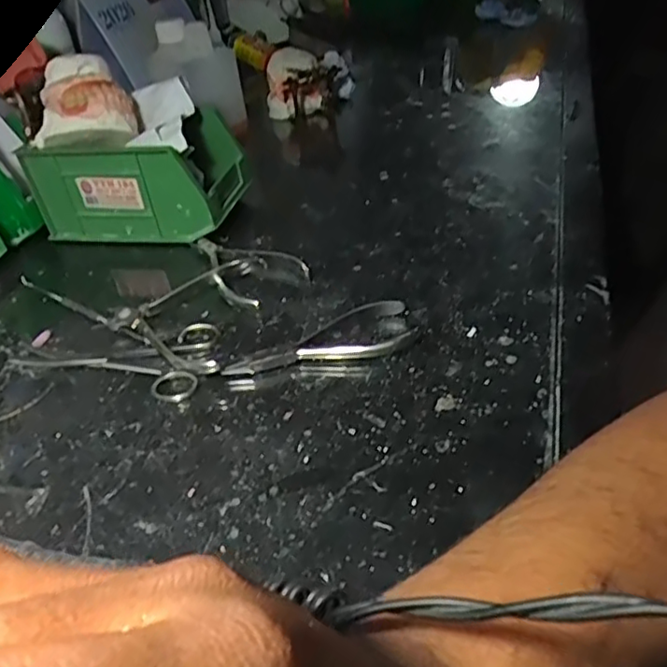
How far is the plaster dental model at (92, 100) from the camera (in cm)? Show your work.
Edge pixels: (36, 133), (138, 132)
Real size ≈ 8.5 cm
Size in pixels = √((138 - 36)² + (133 - 132)²) = 102 px
Focal length ≈ 630 px
Depth = focal length × real size / size in pixels = 630 × 8.5 / 102 = 52.5 cm
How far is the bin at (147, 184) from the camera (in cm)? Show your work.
Edge pixels: (36, 205), (247, 161)
Real size ≈ 19.6 cm
Size in pixels = √((247 - 36)² + (205 - 161)²) = 216 px
Depth = focal length × real size / size in pixels = 630 × 19.6 / 216 = 57.2 cm
